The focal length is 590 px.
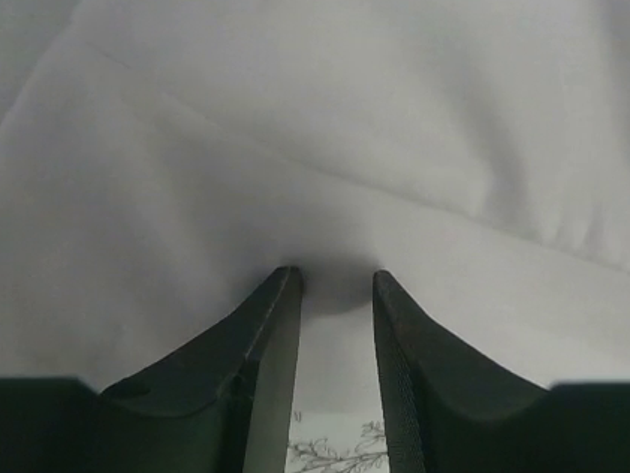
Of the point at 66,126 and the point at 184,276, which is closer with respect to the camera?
the point at 66,126

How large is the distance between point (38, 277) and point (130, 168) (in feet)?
0.12

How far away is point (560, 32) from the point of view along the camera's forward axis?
134 mm

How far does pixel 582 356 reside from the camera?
18.6 centimetres

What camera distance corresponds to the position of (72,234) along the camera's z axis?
0.14 m

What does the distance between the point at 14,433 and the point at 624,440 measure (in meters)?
0.03

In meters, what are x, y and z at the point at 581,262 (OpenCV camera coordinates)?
(0.076, 0.007, 0.164)

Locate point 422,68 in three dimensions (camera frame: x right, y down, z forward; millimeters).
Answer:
(25, -39, 133)

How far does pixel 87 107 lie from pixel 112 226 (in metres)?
0.03

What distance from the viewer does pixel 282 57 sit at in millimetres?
125

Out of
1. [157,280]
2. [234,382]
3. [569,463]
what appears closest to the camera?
[569,463]

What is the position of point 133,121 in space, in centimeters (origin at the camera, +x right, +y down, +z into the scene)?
(-3.9, -2.5, 12.7)

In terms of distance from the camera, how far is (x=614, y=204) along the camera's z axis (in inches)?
6.17

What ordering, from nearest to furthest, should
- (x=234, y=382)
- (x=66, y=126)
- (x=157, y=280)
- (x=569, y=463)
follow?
(x=569, y=463) → (x=234, y=382) → (x=66, y=126) → (x=157, y=280)

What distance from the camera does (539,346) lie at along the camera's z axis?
18.0cm

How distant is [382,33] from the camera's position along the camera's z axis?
0.417 ft

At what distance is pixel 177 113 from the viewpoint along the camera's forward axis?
128 millimetres

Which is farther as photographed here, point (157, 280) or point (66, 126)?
point (157, 280)

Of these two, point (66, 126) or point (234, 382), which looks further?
point (66, 126)

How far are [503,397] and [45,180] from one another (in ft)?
0.34

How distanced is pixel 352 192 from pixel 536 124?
0.05m

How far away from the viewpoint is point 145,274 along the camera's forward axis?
0.480 feet

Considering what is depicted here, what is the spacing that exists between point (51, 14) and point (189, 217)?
52mm
